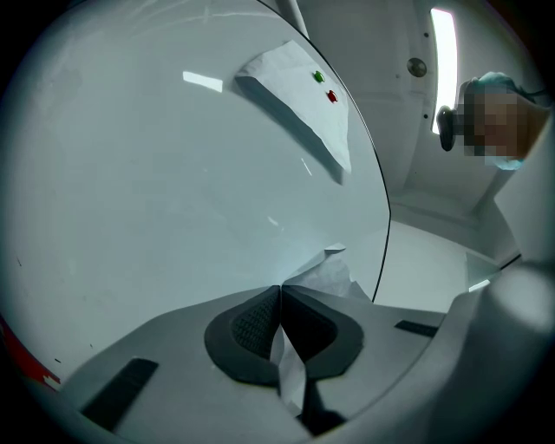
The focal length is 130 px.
**Question:** What's the distance from my viewpoint to the surface at (193, 271)? Measure in millimeters.
**Answer:** Somewhere near 73 millimetres.

**Question:** From where this photo was taken, how far away is the surface at (232, 138)? Measure in millimeters.
**Answer:** Approximately 90 millimetres.

**Question:** Which one is more distant from the lens: the surface at (177, 128) or the surface at (304, 252)?
**Answer:** The surface at (304, 252).

